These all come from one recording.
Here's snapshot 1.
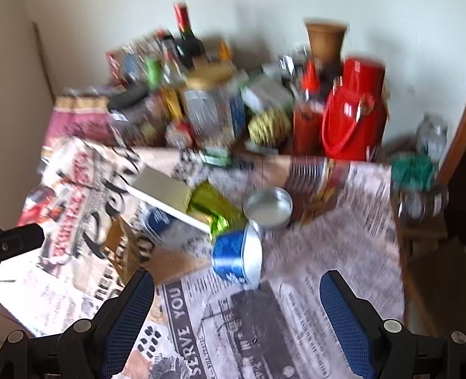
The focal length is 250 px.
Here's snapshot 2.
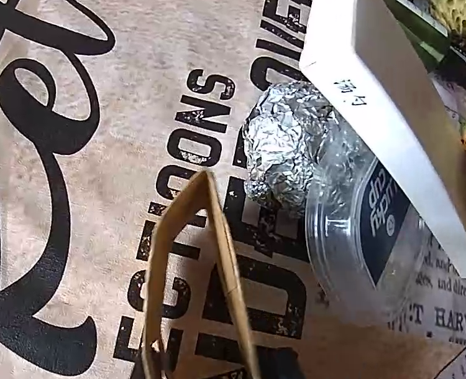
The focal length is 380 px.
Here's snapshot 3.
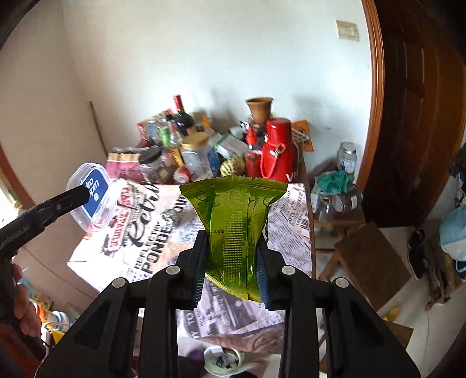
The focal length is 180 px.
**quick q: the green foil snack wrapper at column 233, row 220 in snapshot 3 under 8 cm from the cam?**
No.

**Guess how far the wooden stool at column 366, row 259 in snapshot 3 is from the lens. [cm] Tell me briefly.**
Depth: 51.4 cm.

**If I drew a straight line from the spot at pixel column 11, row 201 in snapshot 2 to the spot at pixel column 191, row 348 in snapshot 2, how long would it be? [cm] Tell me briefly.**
Around 8.9 cm.

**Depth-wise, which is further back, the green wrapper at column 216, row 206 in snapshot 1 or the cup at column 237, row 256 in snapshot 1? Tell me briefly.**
The farther one is the green wrapper.

